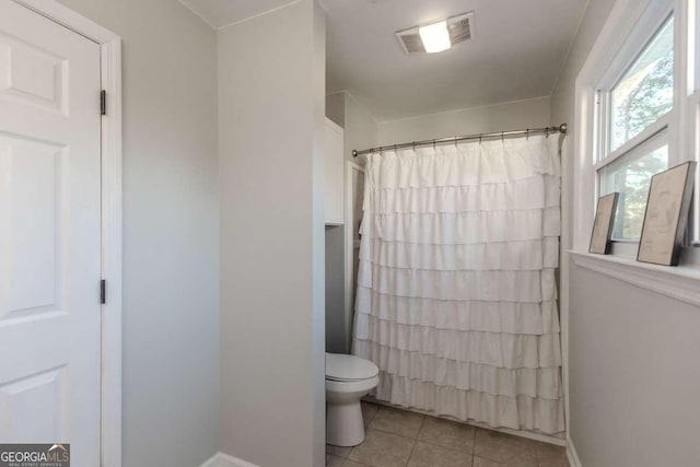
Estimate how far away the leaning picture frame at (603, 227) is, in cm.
130.7
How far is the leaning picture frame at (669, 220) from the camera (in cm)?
80.3
